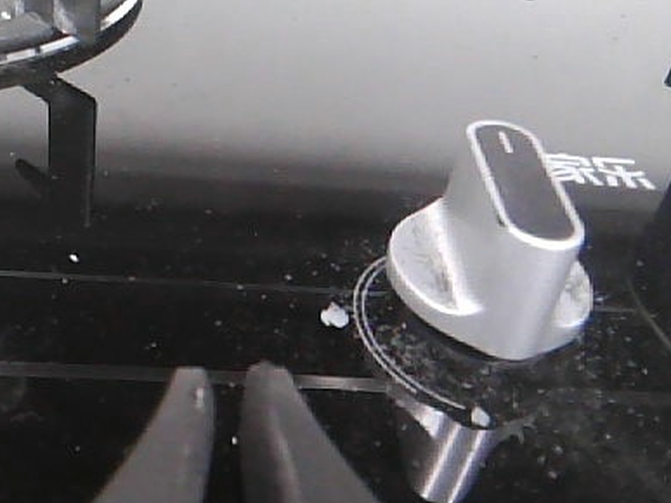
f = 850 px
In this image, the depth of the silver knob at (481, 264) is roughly 169 mm.
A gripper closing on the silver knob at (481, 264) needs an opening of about 38 mm.
